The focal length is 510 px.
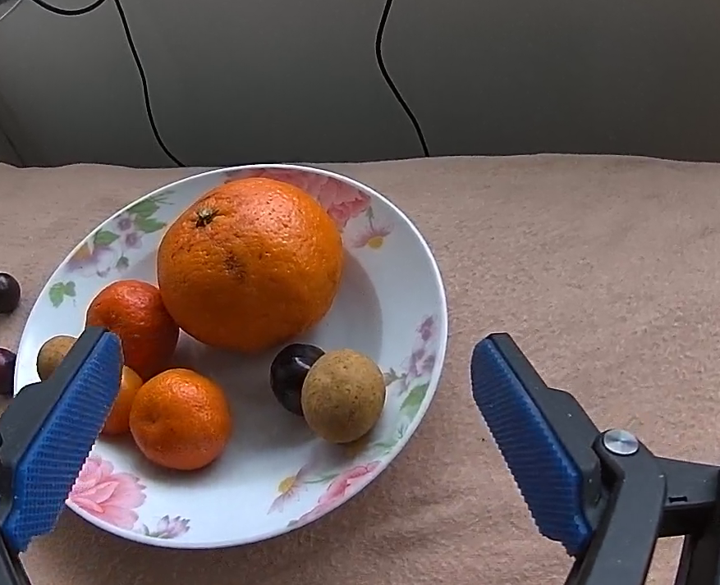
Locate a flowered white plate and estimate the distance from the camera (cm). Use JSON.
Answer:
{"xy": [405, 282], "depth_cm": 19.5}

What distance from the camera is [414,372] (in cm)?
16.9

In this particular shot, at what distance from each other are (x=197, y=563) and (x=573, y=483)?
0.141 meters

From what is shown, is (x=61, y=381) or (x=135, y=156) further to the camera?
(x=135, y=156)

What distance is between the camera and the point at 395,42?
347 mm

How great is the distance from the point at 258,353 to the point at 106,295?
6.7 cm

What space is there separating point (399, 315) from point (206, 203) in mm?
84

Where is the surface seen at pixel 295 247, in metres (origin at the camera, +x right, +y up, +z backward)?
(-0.022, 0.016, -0.174)

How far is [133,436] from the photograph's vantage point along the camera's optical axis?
0.543 ft

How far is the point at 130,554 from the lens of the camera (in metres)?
0.160

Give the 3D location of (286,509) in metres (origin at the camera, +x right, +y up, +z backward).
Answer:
(-0.020, -0.067, -0.143)

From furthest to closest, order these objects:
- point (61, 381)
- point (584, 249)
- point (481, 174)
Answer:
point (481, 174), point (584, 249), point (61, 381)

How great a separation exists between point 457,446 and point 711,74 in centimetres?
37.7

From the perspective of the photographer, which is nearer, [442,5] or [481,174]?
[481,174]

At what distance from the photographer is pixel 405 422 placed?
154 millimetres

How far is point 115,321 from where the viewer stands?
18.3cm

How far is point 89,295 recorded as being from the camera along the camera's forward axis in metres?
0.214

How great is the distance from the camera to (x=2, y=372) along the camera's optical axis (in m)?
0.200

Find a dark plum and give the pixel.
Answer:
(292, 372)
